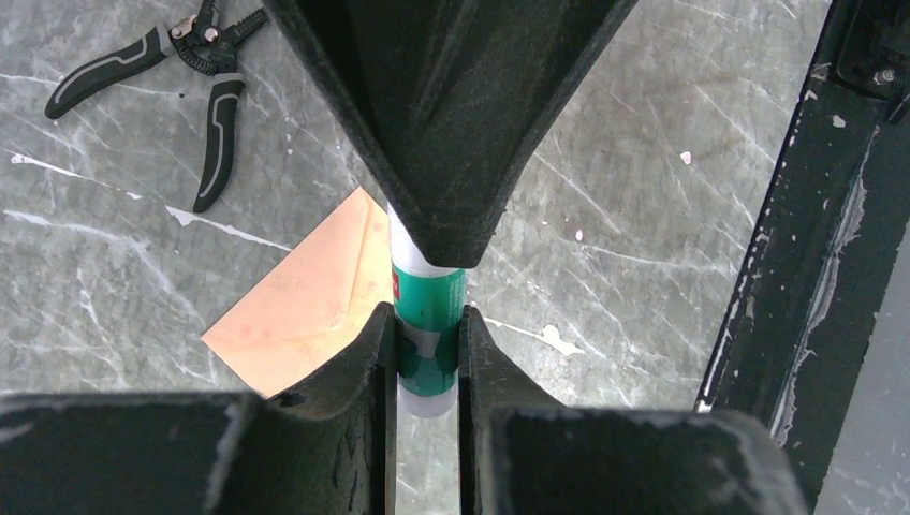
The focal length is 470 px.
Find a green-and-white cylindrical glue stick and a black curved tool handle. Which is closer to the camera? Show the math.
Green-and-white cylindrical glue stick: pixel (427, 287), depth ≈ 11.4 cm
Black curved tool handle: pixel (125, 63), depth ≈ 32.7 cm
Depths: 11.4 < 32.7
Answer: green-and-white cylindrical glue stick
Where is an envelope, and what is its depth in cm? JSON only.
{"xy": [295, 321], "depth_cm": 34.1}
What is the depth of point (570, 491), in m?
0.030
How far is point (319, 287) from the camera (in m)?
0.343
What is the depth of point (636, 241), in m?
0.362
